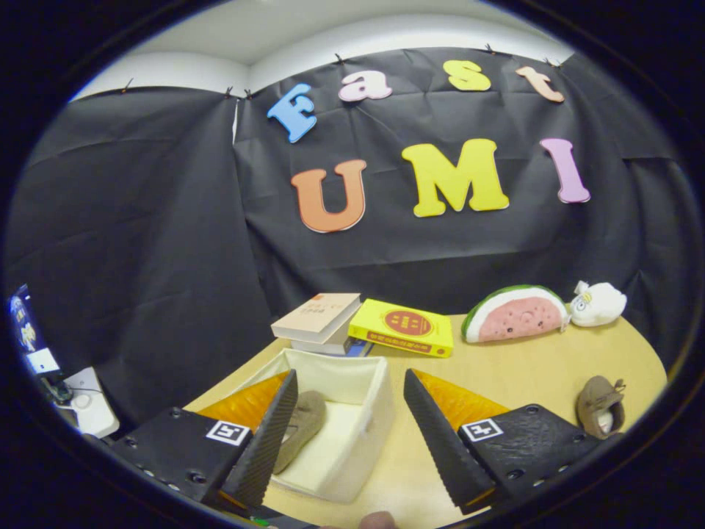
In this picture, how far from the camera is the shoe at (x=302, y=426)?
Answer: 30.0 cm
Going by depth from the camera, is the point at (x=529, y=330) the nearer one relative to the point at (x=447, y=290)? (yes/no)
Answer: yes
Depth reading at the box at (x=379, y=397)?
Answer: 26.4 cm
Tell which is farther away: the point at (x=344, y=283) or the point at (x=280, y=304).
Answer: the point at (x=280, y=304)
So how far away from us is the point at (x=266, y=109) in this picture?
Answer: 90.5 cm
distance from camera to the point at (x=333, y=118)?
Answer: 84.4 cm
